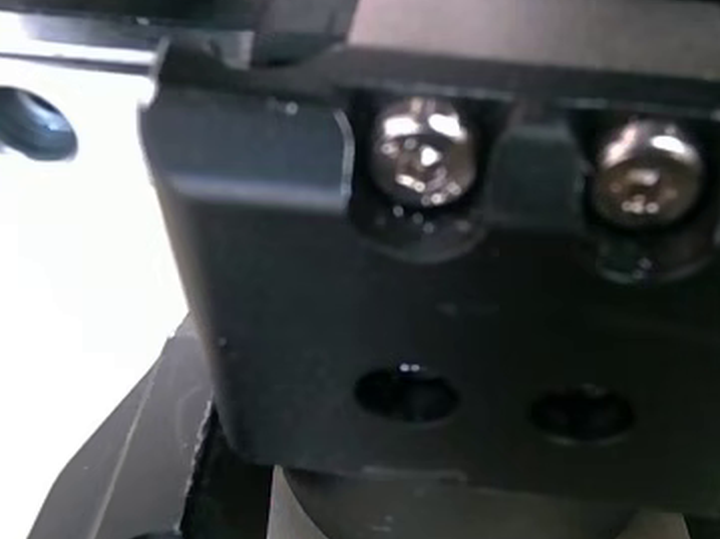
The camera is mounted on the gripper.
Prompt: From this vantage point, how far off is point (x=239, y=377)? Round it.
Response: about 2 inches

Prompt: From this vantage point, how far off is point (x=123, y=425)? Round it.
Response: about 3 inches

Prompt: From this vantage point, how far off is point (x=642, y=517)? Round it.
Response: about 3 inches

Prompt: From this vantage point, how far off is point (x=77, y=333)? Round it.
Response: about 4 inches

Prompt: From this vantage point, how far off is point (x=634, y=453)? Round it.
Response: about 2 inches

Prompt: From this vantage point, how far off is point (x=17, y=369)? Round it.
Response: about 4 inches

